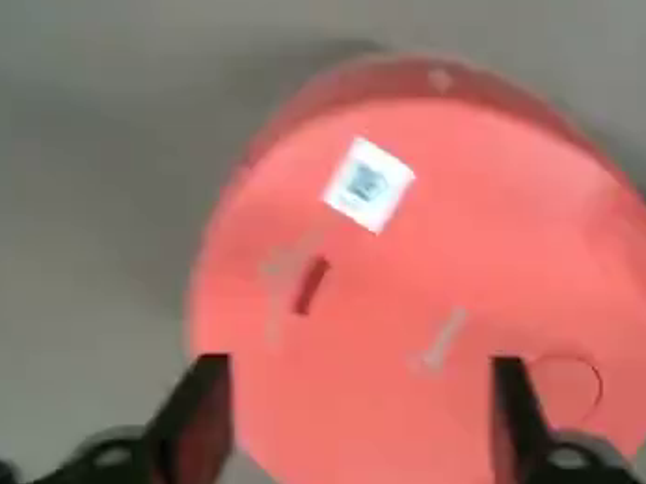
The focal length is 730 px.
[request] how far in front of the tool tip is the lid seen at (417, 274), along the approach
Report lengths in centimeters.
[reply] 10
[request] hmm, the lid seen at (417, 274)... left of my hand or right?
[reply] right
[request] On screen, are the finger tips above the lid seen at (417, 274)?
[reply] no
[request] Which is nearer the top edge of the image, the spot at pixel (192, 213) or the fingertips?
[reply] the spot at pixel (192, 213)
